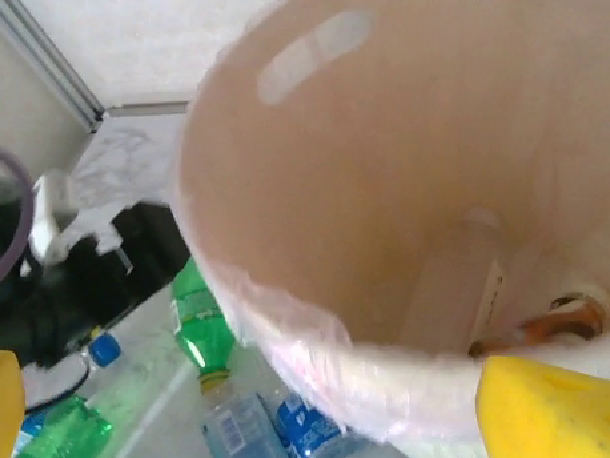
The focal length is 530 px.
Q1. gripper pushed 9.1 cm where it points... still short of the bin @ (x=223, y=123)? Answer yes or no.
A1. Yes.

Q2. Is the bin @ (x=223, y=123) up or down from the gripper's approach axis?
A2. Down.

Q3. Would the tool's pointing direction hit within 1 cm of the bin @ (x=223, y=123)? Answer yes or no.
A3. No.

